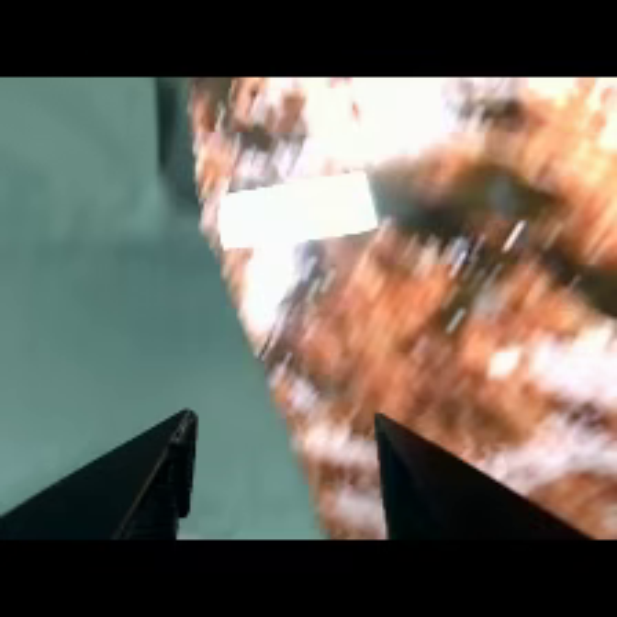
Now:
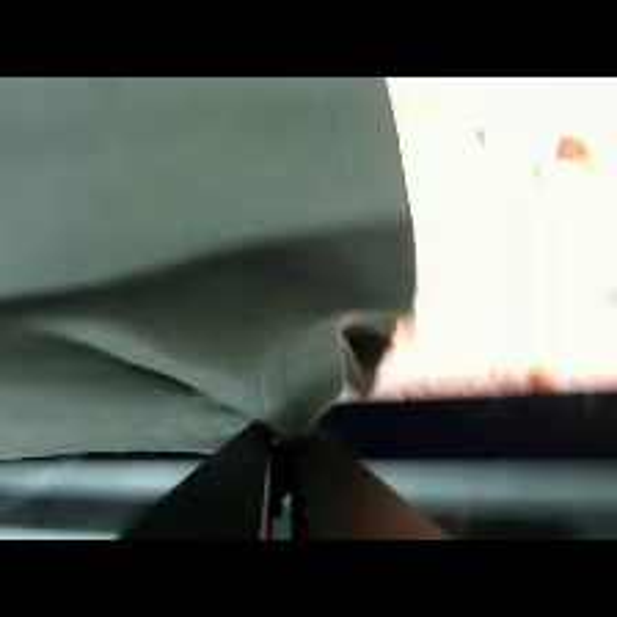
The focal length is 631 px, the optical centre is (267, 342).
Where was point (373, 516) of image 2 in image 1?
on the gripper
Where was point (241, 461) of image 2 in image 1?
on the gripper
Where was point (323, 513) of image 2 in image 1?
on the gripper
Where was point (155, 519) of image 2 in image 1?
on the gripper
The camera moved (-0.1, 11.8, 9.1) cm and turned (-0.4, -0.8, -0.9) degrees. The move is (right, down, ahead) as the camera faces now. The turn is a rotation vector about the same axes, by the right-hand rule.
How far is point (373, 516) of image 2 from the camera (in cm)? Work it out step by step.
In image 1: it moves with the camera, so can't triangulate
Depth by eye ≈ 10.5 cm
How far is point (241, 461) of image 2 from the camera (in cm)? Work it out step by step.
In image 1: it moves with the camera, so can't triangulate
Depth by eye ≈ 12.7 cm
